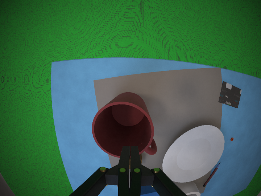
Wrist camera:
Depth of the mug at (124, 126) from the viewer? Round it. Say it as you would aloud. ten inches
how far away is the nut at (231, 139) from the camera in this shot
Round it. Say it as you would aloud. nine inches
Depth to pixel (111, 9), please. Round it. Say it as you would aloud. thirty-two inches
